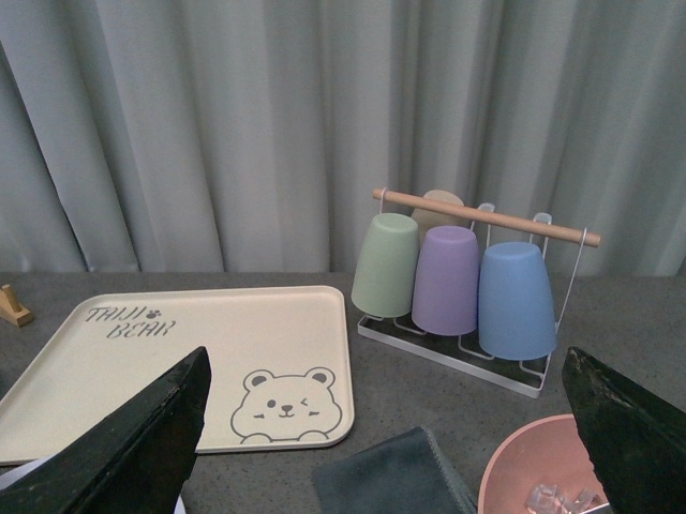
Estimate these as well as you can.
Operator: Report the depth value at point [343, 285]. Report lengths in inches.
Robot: It's about 26.3 in away.
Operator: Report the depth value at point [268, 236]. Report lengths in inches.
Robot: It's about 26.3 in away.
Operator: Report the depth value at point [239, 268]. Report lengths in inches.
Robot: It's about 27.9 in away.
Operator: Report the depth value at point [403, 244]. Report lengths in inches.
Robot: It's about 18.3 in away.
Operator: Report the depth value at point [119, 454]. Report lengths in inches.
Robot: It's about 2.6 in away.
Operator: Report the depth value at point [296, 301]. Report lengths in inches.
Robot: It's about 24.8 in away.
